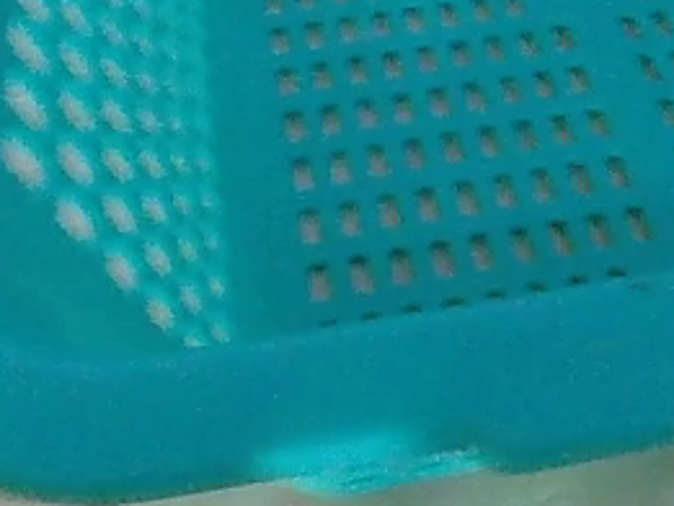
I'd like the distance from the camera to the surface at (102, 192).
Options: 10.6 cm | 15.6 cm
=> 15.6 cm
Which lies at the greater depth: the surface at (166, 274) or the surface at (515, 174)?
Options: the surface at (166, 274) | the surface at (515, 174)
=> the surface at (515, 174)
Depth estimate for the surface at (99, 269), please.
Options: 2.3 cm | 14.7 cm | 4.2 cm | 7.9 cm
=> 14.7 cm
